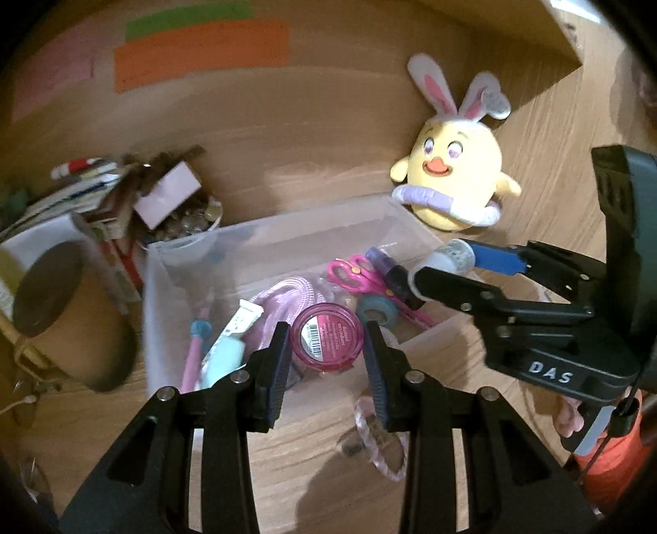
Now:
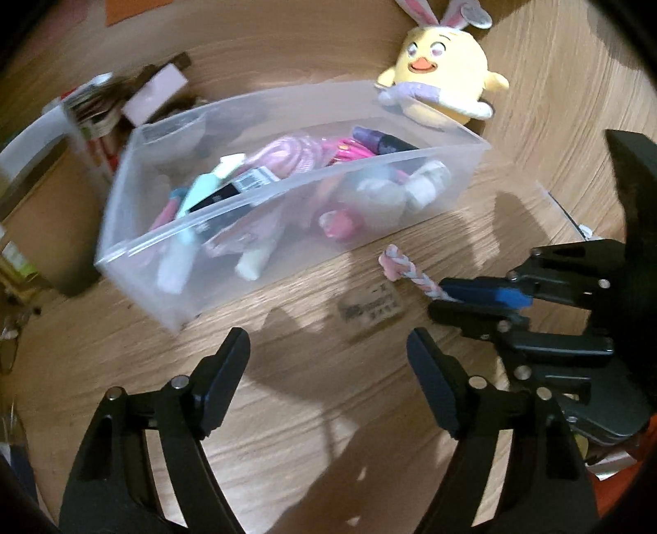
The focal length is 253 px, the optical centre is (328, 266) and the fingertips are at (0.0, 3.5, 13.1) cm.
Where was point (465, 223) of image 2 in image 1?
[466, 343]
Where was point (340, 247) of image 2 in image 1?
[343, 390]
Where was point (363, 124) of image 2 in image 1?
[373, 238]
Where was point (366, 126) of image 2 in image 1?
[377, 243]
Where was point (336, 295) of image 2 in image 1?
[340, 432]
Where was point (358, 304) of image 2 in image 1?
[358, 443]
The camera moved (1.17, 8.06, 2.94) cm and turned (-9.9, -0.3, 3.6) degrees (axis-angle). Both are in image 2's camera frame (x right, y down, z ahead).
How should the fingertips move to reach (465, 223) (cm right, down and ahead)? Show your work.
Match in image 1: (466, 343)
Lens distortion: too large to triangulate
Estimated depth ≈ 20.5 cm
Right of the camera ≈ 12.6 cm
Down from the camera ≈ -3.9 cm
From the fingertips = (right, down, depth) - fingertips = (12.6, -3.9, 20.5) - (0.0, 3.5, 13.1) = (12.6, -7.4, 7.4) cm
Between the fingers? no
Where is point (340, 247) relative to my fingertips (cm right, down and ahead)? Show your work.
Match in image 1: (343, 390)
Lens distortion: too large to triangulate
Estimated depth ≈ 16.6 cm
Right of the camera = (x - centre x) × depth / focal length = (340 - 328) × 16.6 / 253 = 0.8 cm
Down from the camera = (y - centre y) × depth / focal length = (247 - 266) × 16.6 / 253 = -1.2 cm
From the fingertips = (right, down, depth) - fingertips = (0.8, -1.2, 16.6) - (0.0, 3.5, 13.1) = (0.8, -4.7, 3.5) cm
Between the fingers? no
